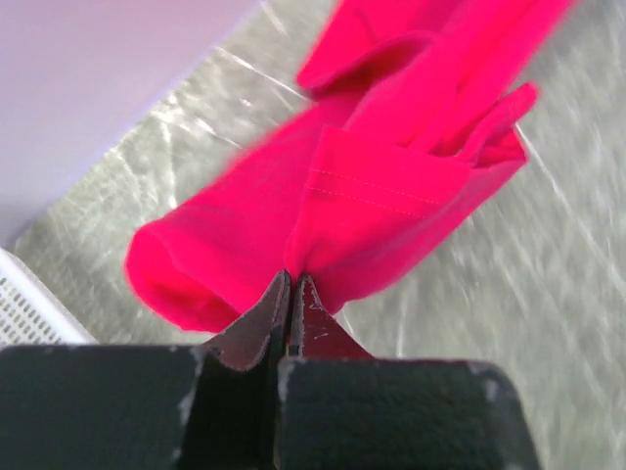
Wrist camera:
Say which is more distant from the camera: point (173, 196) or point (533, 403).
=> point (173, 196)
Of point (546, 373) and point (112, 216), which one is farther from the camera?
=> point (112, 216)
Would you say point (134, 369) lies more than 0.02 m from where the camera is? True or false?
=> true
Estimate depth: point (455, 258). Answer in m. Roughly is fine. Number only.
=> 0.44
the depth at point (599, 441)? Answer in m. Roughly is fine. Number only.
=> 0.39
